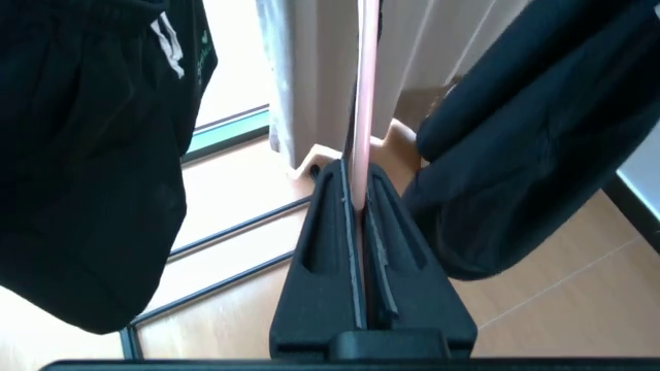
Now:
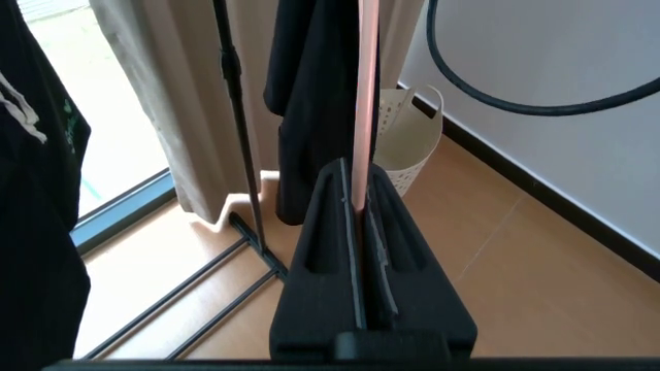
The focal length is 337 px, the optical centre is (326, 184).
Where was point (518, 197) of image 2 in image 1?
[629, 238]
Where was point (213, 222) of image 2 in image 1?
[295, 167]
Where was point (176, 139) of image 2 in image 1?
[285, 83]
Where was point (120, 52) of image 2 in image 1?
out of view
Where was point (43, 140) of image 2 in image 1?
[181, 75]
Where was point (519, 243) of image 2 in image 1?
[610, 289]
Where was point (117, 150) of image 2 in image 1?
[225, 75]
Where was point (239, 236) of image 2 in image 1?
[315, 188]
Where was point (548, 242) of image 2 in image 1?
[649, 300]
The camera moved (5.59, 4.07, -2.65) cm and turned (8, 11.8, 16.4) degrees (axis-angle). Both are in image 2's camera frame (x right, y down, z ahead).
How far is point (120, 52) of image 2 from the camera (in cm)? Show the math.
Match in image 1: out of view, so can't triangulate
Estimated depth ≈ 65.9 cm
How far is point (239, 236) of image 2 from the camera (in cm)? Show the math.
Match in image 1: (315, 188)
Lens distortion: small
Corrected for the turn = (315, 188) rotated by (-8, -11.8, -16.4) degrees = (253, 249)
Shift in x = 253 − 239 = 14 px
Pixels from centre = 253 − 326 = -73 px
Depth = (focal length × move right − pixels from centre × move ahead) / shift = (337 × 5.59 − (-73) × (-2.65)) / 14 = (1883.83 − 193.45) / 14 = 1690.38 / 14 = 120.7 cm
